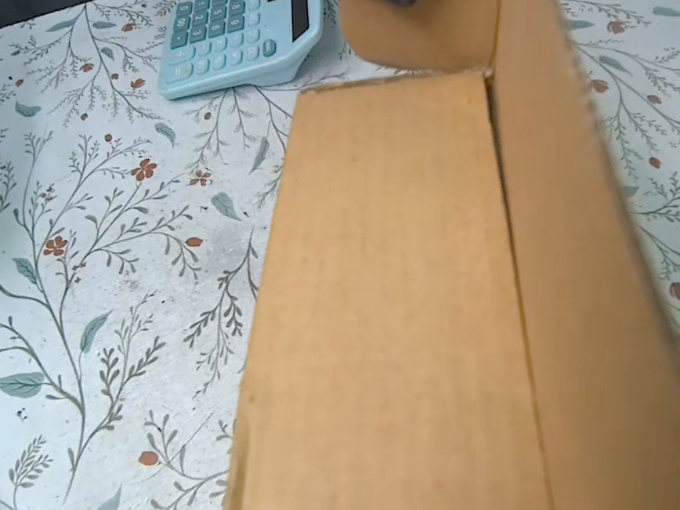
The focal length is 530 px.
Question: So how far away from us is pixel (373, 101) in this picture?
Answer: The estimated depth of pixel (373, 101) from the camera is 126 millimeters.

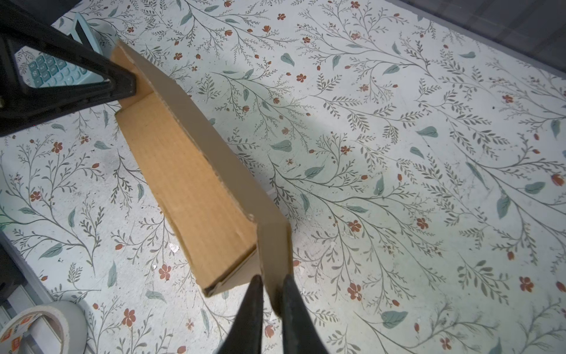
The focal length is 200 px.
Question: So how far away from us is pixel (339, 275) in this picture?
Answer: The estimated depth of pixel (339, 275) from the camera is 257 millimeters.

